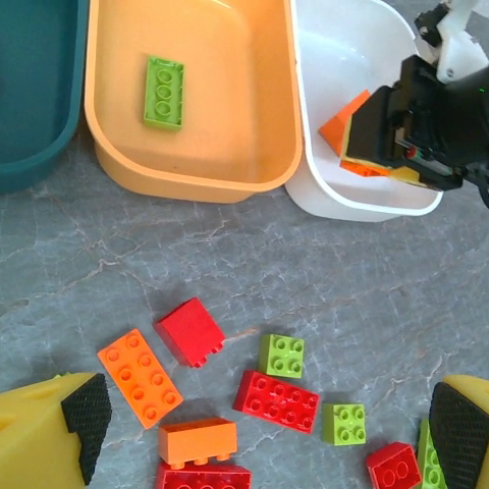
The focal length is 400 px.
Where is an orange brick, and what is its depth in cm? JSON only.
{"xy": [332, 131], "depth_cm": 41.5}
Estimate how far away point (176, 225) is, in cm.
33.2
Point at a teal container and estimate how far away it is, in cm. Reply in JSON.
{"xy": [3, 145], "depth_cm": 28.5}
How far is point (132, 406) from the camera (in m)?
0.27
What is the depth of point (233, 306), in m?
0.34
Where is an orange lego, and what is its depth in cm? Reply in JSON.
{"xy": [128, 359], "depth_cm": 28.1}
